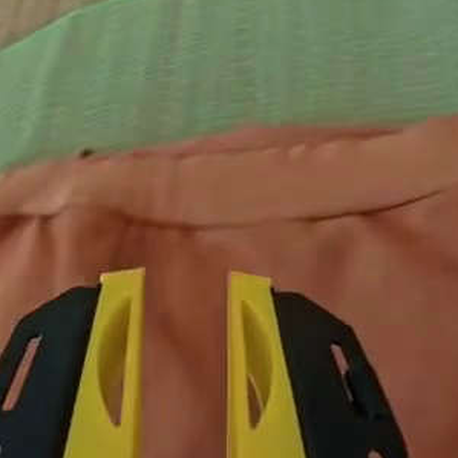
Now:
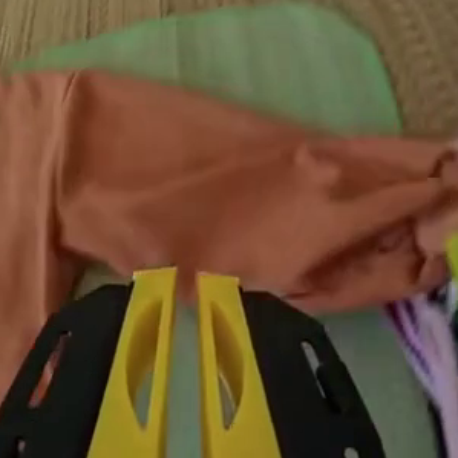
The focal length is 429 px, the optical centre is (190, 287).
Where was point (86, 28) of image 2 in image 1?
out of view
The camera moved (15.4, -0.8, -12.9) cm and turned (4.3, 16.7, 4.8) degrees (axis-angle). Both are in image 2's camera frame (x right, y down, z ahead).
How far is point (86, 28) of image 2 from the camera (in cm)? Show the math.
In image 1: out of view, so can't triangulate
Estimated depth ≈ 50.4 cm
